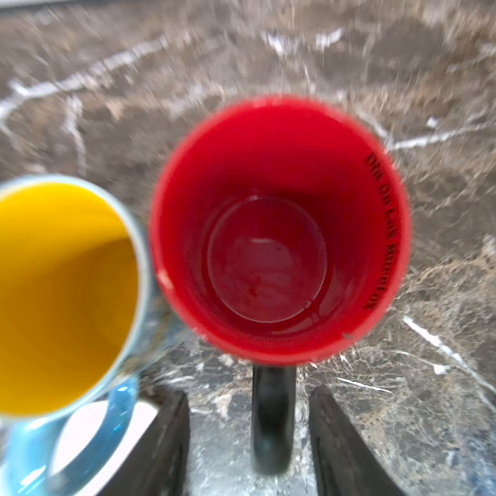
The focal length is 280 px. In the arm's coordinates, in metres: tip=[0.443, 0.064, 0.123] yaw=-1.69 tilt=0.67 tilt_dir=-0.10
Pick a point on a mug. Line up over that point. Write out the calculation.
Mug: at (237, 243)
Going straight down, the gripper lands at: (247, 390)
Error right in the picture ≈ -0.008 m
Error up in the picture ≈ 0.074 m
Picture right, in the arm's axes = (cos(yaw), sin(yaw)) = (cos(-1.69), sin(-1.69)) = (-0.119, -0.993)
Picture up, in the arm's axes = (-sin(yaw), cos(yaw)) = (0.993, -0.119)
Move = error right × picture right + error up × picture up = -0.008 × (-0.119, -0.993) + 0.074 × (0.993, -0.119) = (0.074, -0.001) m
Goal = tip + move = (0.443, 0.064) + (0.074, -0.001) = (0.517, 0.063) m
Distance to move = √(0.074² + (-0.001)²) = 0.074 m
Lined up to begin with (within 0.02 m)? 0.074 ≥ 0.02, so no
